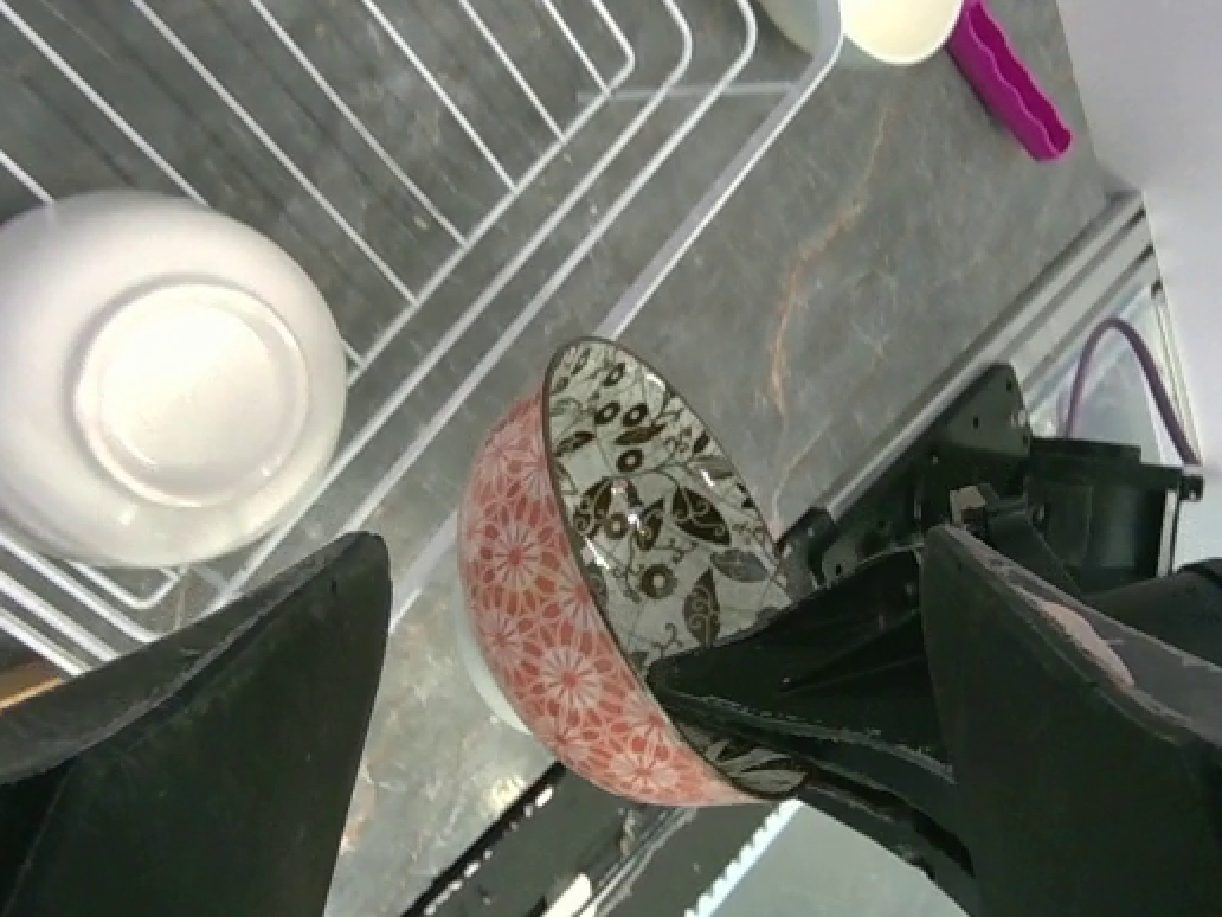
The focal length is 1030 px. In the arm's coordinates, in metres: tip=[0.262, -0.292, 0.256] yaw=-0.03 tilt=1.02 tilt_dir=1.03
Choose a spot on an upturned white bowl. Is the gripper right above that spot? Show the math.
Upturned white bowl: at (133, 380)
Where the gripper would land: (277, 462)
Gap right in the picture ~ -0.036 m
Gap up in the picture ~ 0.023 m
Picture right, in the arm's axes = (cos(yaw), sin(yaw)) = (cos(-0.03), sin(-0.03)) = (1.000, -0.030)
Picture up, in the arm's axes = (-sin(yaw), cos(yaw)) = (0.030, 1.000)
Move = gap right * picture right + gap up * picture up = -0.036 * (1.000, -0.030) + 0.023 * (0.030, 1.000) = (-0.035, 0.024) m
Target = tip + move = (0.262, -0.292) + (-0.035, 0.024) = (0.227, -0.268) m
Length of the move = sqrt((-0.035)**2 + 0.024**2) = 0.042 m
Lined up (within 0.02 m)? 0.042 >= 0.02, so no
